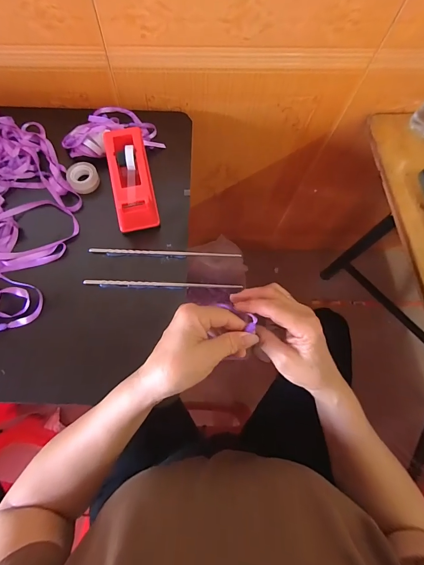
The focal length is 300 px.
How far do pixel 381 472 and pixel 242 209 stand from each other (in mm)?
863

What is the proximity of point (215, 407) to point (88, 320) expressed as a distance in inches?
29.71

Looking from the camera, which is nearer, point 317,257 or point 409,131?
point 409,131

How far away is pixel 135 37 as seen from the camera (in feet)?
1.398

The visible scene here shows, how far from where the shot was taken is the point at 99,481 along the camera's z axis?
361 millimetres

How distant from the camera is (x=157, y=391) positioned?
1.007 ft

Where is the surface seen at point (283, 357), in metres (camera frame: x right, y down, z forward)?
(0.076, 0.077, 0.348)

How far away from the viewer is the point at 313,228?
46.58 inches

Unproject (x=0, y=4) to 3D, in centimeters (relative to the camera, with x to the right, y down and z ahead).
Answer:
(-31.4, -41.3, 37.3)

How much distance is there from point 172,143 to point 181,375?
0.402 m

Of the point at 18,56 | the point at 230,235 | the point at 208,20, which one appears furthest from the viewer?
the point at 230,235

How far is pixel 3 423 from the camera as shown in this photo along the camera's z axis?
106.0cm

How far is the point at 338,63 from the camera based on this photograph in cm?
49.2

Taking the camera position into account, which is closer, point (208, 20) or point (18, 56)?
point (208, 20)

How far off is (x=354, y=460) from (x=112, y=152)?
496 millimetres

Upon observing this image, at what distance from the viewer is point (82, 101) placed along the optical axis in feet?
1.751

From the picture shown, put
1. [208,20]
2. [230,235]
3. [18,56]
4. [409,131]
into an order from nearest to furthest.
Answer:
[208,20] → [18,56] → [409,131] → [230,235]

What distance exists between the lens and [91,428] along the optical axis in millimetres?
331

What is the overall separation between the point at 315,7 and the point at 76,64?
0.398 meters

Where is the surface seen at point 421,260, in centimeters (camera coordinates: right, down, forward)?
(32.9, -4.0, 50.0)

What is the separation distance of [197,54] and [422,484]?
4.087ft

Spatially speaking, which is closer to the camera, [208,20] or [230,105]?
[208,20]

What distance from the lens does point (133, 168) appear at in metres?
0.419
